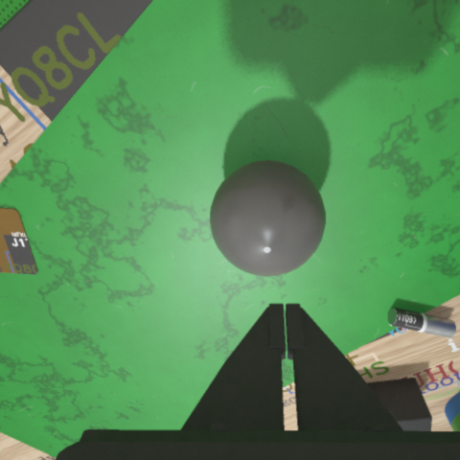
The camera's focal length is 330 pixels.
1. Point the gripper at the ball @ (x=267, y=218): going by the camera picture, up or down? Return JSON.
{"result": "up"}
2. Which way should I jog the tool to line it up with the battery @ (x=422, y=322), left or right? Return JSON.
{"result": "right"}
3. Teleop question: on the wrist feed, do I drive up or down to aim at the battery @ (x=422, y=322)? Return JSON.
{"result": "down"}
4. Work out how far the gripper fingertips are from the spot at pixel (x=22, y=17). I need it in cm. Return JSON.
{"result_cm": 19.6}
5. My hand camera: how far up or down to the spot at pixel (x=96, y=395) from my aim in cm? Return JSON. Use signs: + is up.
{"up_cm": -20.4}
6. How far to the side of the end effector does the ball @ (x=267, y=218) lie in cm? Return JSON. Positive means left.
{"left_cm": 0.7}
